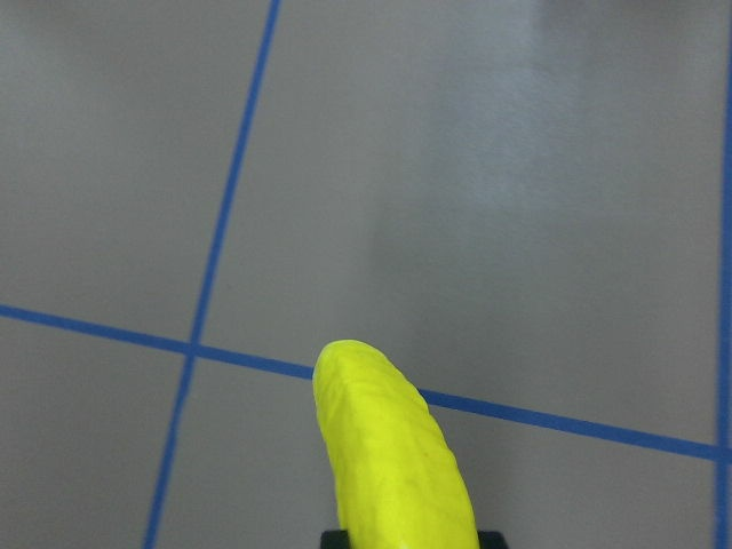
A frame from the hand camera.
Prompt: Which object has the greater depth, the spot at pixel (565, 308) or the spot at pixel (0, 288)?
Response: The spot at pixel (0, 288)

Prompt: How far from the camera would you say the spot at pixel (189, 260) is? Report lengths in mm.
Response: 470 mm

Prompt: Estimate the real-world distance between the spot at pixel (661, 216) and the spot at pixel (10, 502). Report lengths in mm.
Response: 585 mm

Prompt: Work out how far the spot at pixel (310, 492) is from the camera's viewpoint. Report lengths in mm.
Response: 405 mm

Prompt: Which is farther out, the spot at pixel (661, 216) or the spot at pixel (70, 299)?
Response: The spot at pixel (70, 299)

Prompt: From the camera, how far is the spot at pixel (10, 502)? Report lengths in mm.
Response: 451 mm

